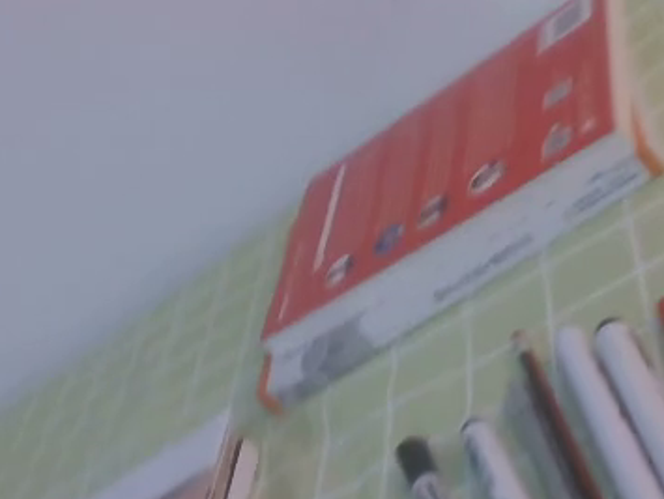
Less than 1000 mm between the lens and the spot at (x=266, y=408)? Yes.
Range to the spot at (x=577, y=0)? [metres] 0.666 m.
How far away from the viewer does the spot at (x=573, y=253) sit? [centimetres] 54.2 cm.
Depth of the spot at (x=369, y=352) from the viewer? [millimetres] 617 mm.
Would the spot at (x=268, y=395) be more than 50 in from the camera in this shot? No.
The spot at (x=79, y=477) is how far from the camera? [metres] 0.784 m.
